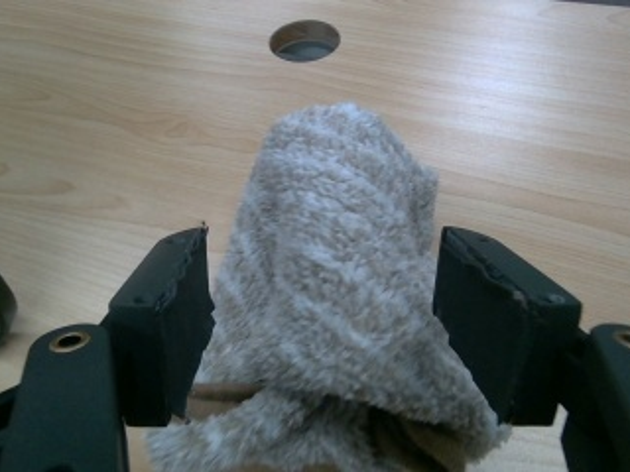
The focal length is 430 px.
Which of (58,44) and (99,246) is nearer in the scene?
(99,246)

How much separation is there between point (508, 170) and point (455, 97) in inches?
2.37

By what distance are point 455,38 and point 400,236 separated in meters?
0.222

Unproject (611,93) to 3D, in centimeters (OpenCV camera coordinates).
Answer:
(16.8, -8.1, 25.2)

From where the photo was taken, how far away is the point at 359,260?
11.0cm

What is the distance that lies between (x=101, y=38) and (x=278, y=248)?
287 mm

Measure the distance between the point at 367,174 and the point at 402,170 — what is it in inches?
0.81

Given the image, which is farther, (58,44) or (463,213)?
(58,44)

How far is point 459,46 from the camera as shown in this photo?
28.5 cm

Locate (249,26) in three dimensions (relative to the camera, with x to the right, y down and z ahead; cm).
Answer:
(-4.9, -15.4, 31.1)

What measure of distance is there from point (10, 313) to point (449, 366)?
181mm

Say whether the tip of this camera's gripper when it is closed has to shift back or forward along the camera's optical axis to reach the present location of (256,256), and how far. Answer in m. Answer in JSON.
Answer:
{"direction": "forward", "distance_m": 0.034}

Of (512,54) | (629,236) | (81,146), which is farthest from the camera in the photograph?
(512,54)

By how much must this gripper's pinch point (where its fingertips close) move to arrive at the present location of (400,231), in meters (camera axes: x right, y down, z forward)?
(0.023, -0.008, 0.013)

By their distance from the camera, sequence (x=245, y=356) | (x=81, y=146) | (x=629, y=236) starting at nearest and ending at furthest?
(x=245, y=356) → (x=629, y=236) → (x=81, y=146)

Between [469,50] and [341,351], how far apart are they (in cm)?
25.3

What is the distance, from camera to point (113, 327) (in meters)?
0.066

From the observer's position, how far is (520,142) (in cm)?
23.6

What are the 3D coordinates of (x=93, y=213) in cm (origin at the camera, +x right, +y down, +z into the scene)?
(-11.9, -1.2, 22.3)

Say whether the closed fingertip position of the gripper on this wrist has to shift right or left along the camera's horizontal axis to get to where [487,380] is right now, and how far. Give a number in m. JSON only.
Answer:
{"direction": "right", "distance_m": 0.030}

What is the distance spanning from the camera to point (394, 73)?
0.272 meters

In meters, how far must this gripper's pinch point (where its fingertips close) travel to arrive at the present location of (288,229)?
0.015

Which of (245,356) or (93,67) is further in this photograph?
(93,67)

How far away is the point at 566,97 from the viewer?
253mm

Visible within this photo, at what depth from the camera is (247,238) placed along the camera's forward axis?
15.6 cm

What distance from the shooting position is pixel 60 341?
0.063 meters

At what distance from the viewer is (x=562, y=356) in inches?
2.79
